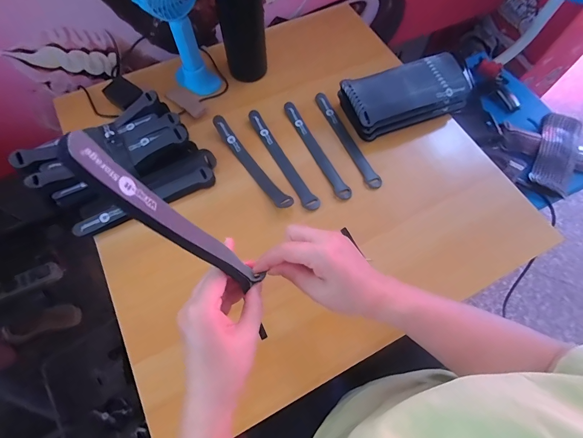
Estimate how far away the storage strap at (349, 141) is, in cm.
50.7
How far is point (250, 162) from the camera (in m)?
0.467
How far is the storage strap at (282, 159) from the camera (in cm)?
48.6
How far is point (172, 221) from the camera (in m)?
0.234
